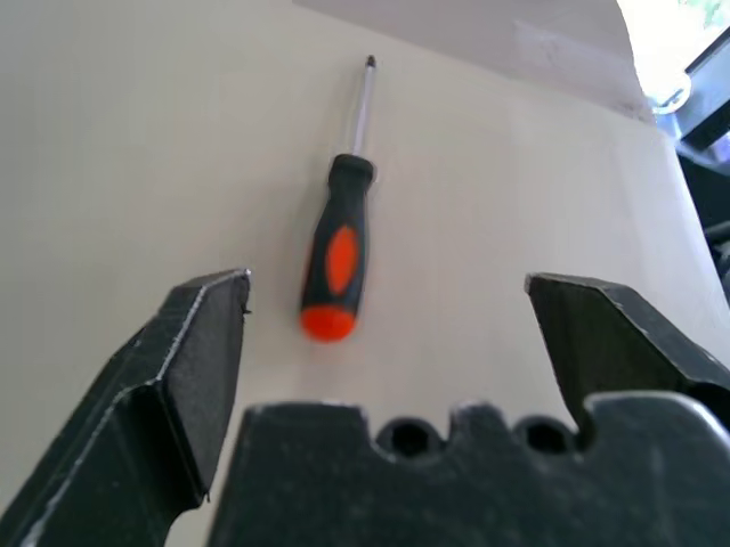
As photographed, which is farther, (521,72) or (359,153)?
(521,72)

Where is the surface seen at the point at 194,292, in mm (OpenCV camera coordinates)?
(-29, 4, 77)

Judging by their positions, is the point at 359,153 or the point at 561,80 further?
the point at 561,80

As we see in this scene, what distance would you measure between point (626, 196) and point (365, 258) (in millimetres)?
218

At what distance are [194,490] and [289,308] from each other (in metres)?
0.13

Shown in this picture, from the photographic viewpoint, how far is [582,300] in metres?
0.08

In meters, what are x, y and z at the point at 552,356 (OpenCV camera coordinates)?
(0.040, 0.018, 0.095)

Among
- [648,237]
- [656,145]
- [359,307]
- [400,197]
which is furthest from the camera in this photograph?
[656,145]

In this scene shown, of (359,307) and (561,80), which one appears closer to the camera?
(359,307)

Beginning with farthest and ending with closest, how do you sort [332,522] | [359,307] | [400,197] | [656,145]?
[656,145] → [400,197] → [359,307] → [332,522]

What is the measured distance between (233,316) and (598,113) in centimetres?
36.4

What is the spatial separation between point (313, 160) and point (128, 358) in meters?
0.19

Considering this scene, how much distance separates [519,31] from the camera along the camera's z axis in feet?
1.25

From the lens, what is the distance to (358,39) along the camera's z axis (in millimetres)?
297

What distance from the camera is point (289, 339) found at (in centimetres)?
18.9

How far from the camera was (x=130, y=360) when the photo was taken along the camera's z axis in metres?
0.06

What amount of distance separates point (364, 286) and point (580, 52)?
0.33m

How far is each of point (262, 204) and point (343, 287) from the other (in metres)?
0.06

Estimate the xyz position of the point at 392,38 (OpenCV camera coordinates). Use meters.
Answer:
(0.021, -0.159, 0.311)

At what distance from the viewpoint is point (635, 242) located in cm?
29.0

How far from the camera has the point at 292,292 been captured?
19.9cm

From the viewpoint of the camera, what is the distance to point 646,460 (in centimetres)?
4.7

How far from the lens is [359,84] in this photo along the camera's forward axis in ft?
0.90
